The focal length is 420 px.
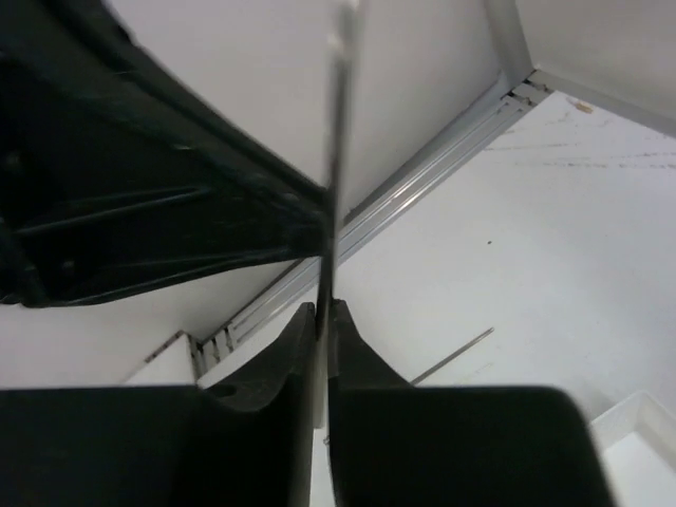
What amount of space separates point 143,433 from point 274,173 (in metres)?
0.092

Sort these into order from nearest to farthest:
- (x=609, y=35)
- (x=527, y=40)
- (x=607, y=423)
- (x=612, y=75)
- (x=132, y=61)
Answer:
1. (x=132, y=61)
2. (x=607, y=423)
3. (x=609, y=35)
4. (x=612, y=75)
5. (x=527, y=40)

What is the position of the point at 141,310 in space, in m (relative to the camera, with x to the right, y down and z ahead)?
(-0.336, 0.091, 0.702)

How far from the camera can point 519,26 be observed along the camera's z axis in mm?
613

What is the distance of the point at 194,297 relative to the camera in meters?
0.733

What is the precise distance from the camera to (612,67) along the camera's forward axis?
49.9 cm

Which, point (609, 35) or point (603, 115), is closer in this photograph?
point (609, 35)

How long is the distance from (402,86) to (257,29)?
243 millimetres

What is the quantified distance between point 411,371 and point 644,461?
221 millimetres

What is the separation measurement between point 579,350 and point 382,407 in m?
0.432

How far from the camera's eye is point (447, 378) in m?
0.449

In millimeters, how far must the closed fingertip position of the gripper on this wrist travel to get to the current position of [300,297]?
502

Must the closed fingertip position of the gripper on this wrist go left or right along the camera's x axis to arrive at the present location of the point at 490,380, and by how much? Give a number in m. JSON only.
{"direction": "right", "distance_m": 0.159}

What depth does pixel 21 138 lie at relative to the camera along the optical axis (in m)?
0.106

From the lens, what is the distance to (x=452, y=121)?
0.720m

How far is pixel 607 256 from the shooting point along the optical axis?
1.394 feet

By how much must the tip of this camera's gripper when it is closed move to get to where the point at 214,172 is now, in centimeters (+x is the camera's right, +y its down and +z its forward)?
(-2.8, -4.1, -3.9)

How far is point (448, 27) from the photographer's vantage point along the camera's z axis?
625 mm

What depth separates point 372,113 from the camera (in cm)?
66.0

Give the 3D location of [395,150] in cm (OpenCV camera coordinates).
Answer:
(9.6, -18.3, 72.2)

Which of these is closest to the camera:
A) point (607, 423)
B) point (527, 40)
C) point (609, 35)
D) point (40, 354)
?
point (607, 423)

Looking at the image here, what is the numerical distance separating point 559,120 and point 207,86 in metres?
0.464

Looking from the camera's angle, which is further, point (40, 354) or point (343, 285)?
point (40, 354)

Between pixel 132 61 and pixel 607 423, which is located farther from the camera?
pixel 607 423

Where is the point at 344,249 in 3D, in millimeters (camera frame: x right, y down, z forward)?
(8, -10, 658)

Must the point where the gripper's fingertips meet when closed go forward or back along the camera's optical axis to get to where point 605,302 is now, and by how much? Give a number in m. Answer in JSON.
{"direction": "forward", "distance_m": 0.254}

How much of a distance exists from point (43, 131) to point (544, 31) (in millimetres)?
639
